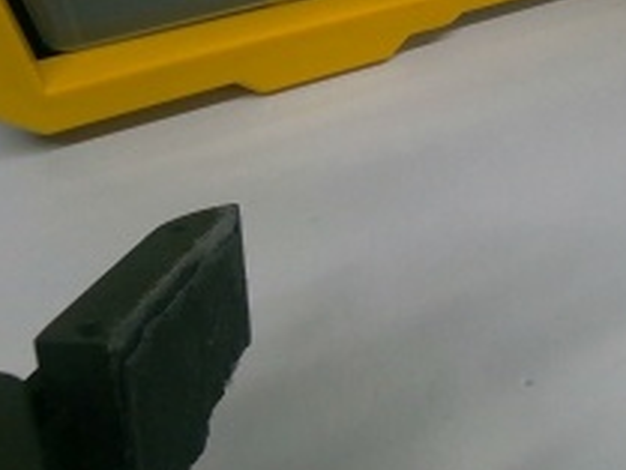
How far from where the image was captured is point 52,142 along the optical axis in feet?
0.760

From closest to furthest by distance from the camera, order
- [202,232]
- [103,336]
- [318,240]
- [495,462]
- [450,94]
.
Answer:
[103,336], [202,232], [495,462], [318,240], [450,94]

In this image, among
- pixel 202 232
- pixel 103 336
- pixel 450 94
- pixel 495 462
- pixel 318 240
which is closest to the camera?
pixel 103 336

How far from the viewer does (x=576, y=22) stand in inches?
10.21

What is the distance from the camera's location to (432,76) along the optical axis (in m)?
0.243

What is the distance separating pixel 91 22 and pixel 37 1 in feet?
0.052

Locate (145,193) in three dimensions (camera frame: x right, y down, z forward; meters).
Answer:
(-0.051, -0.013, 0.216)

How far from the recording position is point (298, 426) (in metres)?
0.167

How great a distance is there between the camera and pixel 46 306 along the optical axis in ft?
0.635

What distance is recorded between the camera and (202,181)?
0.218 metres

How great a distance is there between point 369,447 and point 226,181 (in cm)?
9.8

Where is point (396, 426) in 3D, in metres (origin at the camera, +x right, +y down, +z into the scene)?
(0.021, 0.048, 0.165)

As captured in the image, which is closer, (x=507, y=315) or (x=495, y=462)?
(x=495, y=462)

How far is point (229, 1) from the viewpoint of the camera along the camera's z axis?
22.1 centimetres

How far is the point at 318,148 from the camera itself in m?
0.224

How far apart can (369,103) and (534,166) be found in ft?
0.210

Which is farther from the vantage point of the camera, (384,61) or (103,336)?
(384,61)

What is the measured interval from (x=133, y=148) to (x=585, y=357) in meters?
0.158

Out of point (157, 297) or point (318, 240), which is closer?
point (157, 297)

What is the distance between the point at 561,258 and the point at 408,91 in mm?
88

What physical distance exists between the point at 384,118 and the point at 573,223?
76 millimetres

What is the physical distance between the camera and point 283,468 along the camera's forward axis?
6.36 inches

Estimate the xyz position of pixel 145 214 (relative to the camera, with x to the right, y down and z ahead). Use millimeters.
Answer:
(-50, -7, 211)
